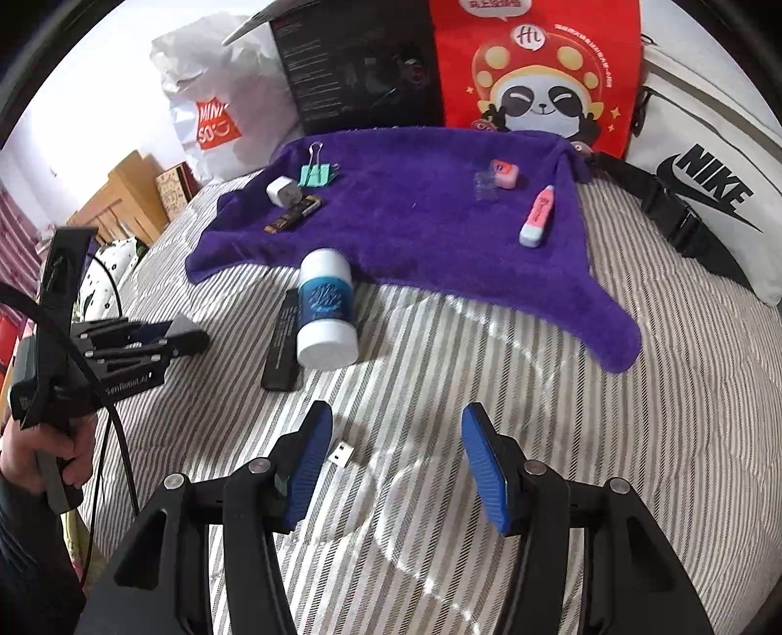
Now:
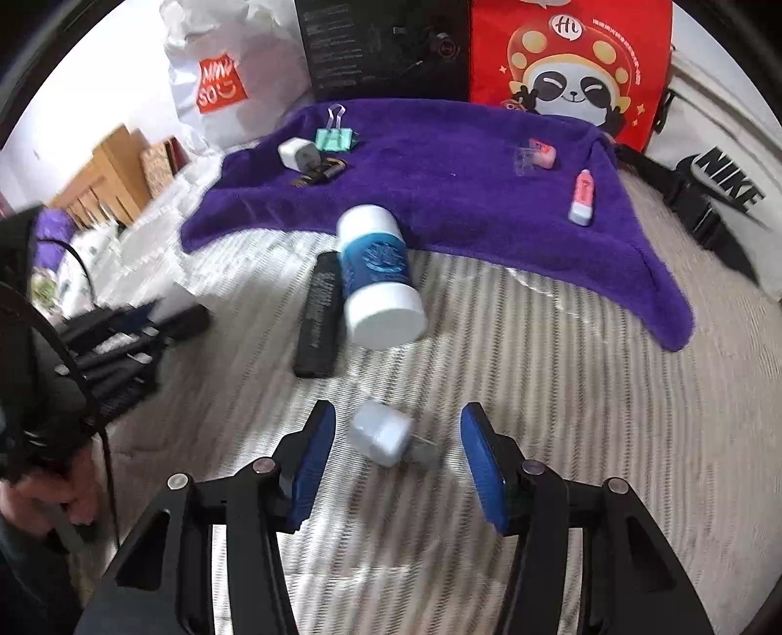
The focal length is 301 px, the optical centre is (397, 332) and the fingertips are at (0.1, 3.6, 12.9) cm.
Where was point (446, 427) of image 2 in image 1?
[371, 437]
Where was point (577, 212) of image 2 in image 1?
[526, 235]
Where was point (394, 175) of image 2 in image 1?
[360, 211]
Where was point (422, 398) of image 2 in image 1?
[353, 411]
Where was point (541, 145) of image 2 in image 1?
[503, 166]
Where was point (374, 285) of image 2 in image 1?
[315, 322]
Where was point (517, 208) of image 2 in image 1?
[462, 238]
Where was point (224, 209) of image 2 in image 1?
[218, 249]
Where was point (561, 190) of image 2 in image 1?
[517, 211]
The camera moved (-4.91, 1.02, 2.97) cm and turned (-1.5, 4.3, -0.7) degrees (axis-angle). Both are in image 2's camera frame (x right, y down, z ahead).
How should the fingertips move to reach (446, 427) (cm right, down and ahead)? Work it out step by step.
Same point in image 1: (371, 437)
Lens distortion: small
With the camera's turn undone = (371, 437) rotated by (1.5, -4.3, 0.7) degrees = (347, 429)
Disparity in x = 347 - 446 = -99 px
Pixels from centre = 347 - 397 = -50 px
Depth = (focal length · move right - pixels from centre · move ahead) / disparity = (301 · (-4.91) - (-50) · 2.97) / (-99) = (-1477.91 - (-148.5)) / (-99) = -1329.41 / (-99) = 13.4 cm
Right of the camera ≈ 2.3 cm
Down from the camera ≈ 4.4 cm
From the fingertips = (right, down, depth) - fingertips = (2.3, 4.4, 13.4) - (0.1, 3.6, 12.9) = (2.2, 0.8, 0.5) cm
Between the fingers? maybe
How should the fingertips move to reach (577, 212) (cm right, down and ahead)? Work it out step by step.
Same point in image 1: (526, 235)
Lens distortion: too large to triangulate
Estimated depth ≈ 17.7 cm
Right of the camera ≈ 13.0 cm
Down from the camera ≈ -8.7 cm
From the fingertips = (right, down, depth) - fingertips = (13.0, -8.7, 17.7) - (0.1, 3.6, 12.9) = (12.9, -12.3, 4.8) cm
Between the fingers? no
